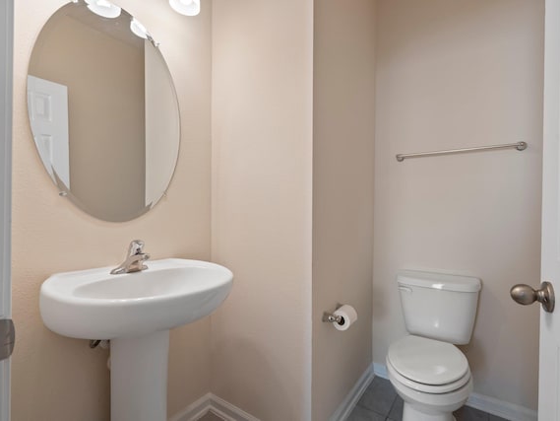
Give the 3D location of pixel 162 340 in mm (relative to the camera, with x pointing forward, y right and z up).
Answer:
(975, -432, -479)

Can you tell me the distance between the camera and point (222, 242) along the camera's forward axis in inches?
56.7

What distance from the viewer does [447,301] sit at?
1.42 metres

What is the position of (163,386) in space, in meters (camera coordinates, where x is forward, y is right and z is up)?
(0.99, -0.44, -0.66)

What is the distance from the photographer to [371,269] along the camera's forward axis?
1.79 m

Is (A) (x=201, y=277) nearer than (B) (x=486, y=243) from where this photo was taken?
Yes

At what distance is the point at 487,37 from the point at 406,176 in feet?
2.77

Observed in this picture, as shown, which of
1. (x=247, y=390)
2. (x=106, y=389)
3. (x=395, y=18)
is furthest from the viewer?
(x=395, y=18)

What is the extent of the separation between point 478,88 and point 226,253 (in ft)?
5.51

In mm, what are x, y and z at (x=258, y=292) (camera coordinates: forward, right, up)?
(1317, -108, -406)

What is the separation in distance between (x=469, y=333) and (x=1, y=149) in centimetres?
189

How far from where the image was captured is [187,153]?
1350 millimetres

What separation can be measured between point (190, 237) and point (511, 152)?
5.76 feet

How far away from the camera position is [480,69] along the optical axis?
1488mm

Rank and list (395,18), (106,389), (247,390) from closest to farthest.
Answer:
(106,389)
(247,390)
(395,18)

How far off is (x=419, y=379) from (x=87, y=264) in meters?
1.40

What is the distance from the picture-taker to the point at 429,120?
1625mm

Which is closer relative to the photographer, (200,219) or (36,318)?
(36,318)

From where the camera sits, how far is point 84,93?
1.01 metres

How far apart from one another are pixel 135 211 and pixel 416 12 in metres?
2.01

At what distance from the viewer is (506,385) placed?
4.71ft

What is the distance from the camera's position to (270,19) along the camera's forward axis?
4.11 feet

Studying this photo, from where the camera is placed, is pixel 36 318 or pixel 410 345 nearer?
pixel 36 318
